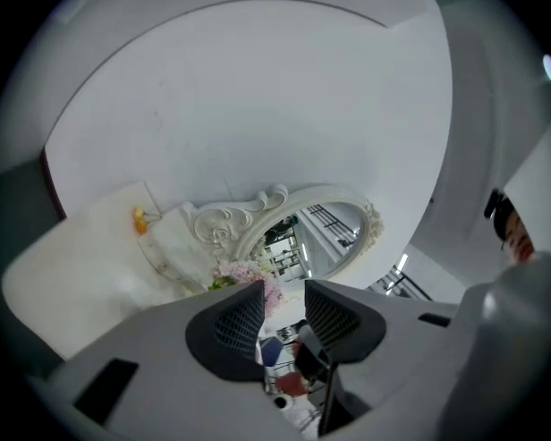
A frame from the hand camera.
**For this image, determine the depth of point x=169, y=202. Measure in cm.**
37.2 centimetres.

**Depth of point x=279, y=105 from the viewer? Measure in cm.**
32.1 centimetres.

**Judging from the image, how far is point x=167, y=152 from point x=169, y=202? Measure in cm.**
15.5 centimetres.

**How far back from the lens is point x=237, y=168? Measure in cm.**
38.4 centimetres.

